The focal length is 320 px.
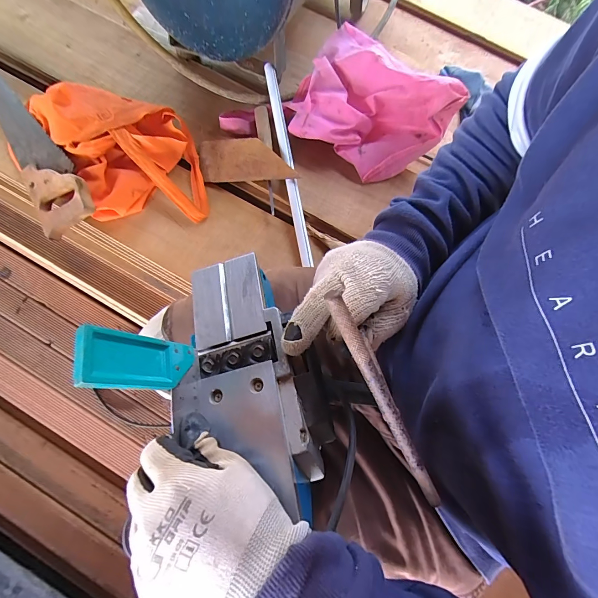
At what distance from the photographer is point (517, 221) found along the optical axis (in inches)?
9.16

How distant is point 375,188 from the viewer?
605 millimetres

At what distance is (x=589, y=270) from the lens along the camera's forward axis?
17.0 centimetres

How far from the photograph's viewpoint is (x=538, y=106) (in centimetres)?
25.6

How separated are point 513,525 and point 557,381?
118 millimetres

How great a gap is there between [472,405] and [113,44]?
949 mm

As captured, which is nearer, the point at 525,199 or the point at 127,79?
the point at 525,199

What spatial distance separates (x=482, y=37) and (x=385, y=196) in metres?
0.634

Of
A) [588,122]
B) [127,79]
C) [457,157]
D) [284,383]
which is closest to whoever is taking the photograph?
[588,122]

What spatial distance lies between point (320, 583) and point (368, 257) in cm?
22.5

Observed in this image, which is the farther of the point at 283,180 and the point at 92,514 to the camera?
the point at 92,514

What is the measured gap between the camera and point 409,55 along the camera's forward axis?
2.691ft

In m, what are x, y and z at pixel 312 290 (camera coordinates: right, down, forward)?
(0.012, -0.007, 0.275)

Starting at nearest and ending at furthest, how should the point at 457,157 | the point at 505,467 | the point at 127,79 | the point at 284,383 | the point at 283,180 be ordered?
1. the point at 505,467
2. the point at 284,383
3. the point at 457,157
4. the point at 283,180
5. the point at 127,79

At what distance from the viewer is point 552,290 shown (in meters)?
0.185

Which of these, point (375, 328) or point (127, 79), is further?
point (127, 79)

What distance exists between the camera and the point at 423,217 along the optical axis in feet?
1.018

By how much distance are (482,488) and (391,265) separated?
0.613 ft

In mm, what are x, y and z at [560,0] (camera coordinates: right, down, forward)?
(1535, -1757, 1833)

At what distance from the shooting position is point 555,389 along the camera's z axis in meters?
0.179

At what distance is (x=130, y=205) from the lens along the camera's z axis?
22.06 inches

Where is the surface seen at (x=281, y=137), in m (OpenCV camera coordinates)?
(-0.034, -0.308, 0.598)

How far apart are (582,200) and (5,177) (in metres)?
0.848
